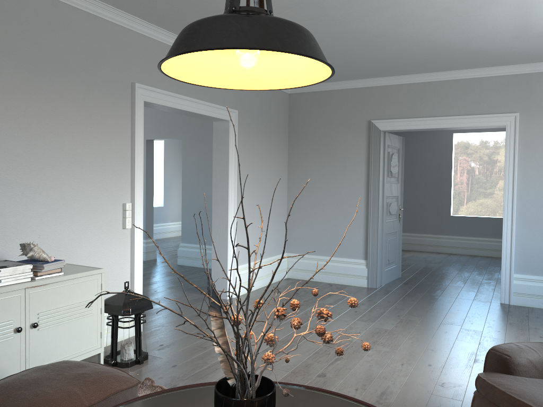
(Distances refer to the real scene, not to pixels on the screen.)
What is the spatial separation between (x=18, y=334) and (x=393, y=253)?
510 cm

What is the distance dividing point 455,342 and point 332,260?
254cm

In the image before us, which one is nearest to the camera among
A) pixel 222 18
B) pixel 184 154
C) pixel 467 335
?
pixel 222 18

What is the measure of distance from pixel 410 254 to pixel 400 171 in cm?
308

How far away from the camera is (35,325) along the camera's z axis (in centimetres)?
272

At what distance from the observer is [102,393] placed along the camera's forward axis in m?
2.07

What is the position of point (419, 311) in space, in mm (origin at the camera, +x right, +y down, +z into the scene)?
(1592, 1198, 5051)

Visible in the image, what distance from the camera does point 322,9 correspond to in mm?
3739

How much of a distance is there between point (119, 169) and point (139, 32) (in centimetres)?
122

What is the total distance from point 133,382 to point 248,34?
1785 millimetres

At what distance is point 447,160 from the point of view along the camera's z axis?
9.55 m

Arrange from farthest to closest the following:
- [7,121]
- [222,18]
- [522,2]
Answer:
[522,2], [7,121], [222,18]

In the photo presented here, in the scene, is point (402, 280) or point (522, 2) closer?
point (522, 2)

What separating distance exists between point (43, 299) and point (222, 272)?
2.82 m

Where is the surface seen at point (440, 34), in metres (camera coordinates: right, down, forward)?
(1.55, -1.52, 4.30)

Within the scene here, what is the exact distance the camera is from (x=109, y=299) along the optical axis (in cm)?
347

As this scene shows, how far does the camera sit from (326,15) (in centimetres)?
385

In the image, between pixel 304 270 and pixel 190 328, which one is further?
pixel 304 270

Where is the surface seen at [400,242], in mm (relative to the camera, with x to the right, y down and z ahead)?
(1893, 626, 6922)

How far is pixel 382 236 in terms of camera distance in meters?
6.32

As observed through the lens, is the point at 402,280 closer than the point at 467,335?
No

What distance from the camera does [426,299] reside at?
5.60 m

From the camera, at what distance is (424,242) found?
976cm
